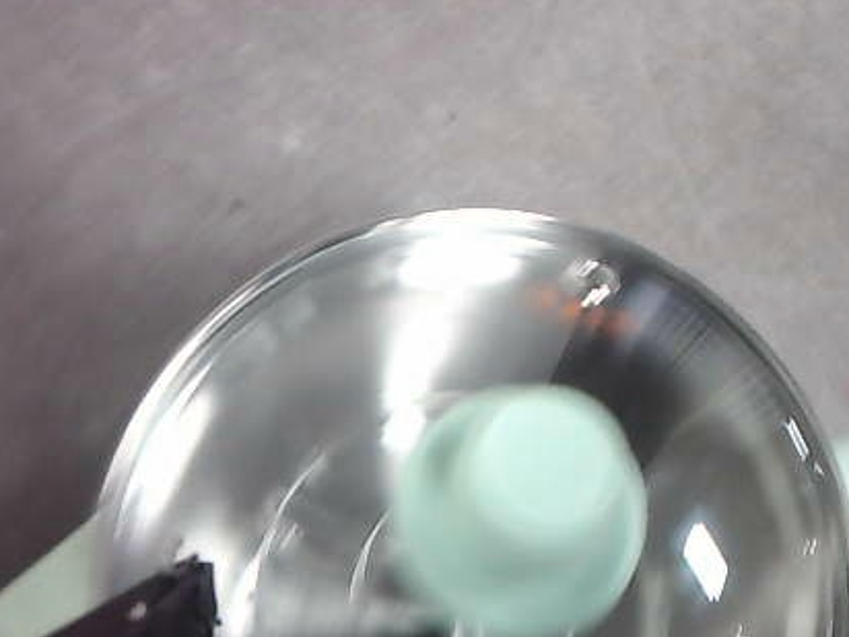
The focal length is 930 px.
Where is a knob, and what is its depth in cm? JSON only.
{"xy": [520, 512], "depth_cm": 15.7}
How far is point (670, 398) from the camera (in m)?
0.237
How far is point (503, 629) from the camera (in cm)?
16.9
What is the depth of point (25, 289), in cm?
34.6
